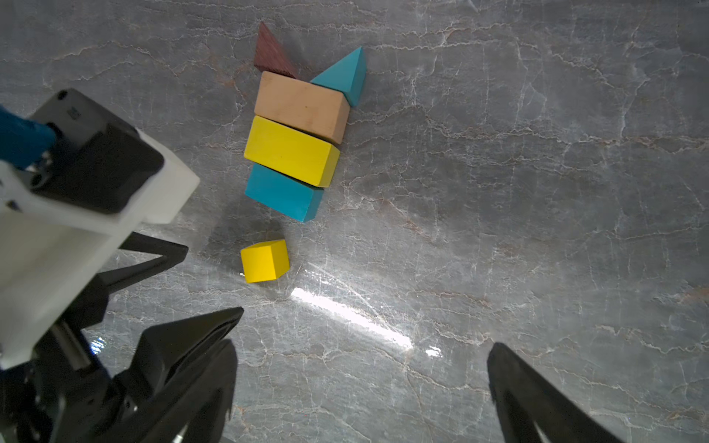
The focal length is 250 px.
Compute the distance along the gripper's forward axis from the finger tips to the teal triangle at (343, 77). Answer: ~12.8 cm
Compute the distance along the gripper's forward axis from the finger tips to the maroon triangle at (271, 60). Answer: ~13.9 cm
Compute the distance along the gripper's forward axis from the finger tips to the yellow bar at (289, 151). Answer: ~11.4 cm
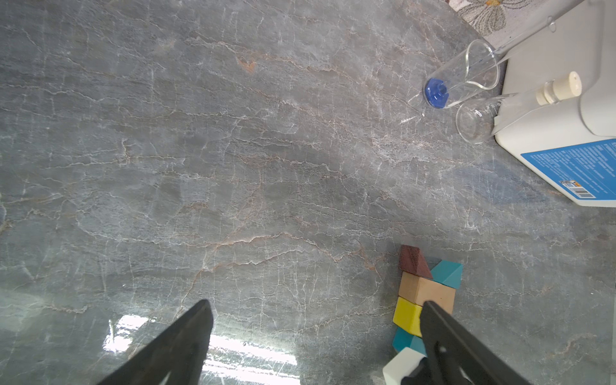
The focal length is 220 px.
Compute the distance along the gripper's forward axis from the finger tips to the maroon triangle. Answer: ~12.8 cm
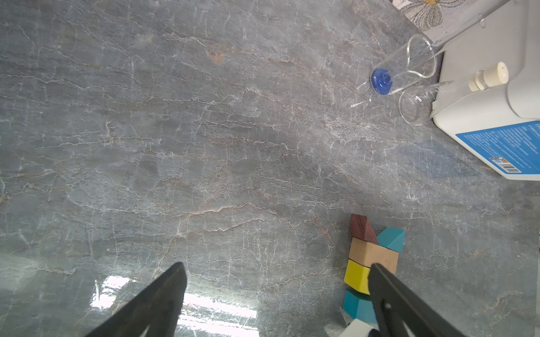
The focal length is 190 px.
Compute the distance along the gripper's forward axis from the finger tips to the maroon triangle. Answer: ~13.0 cm
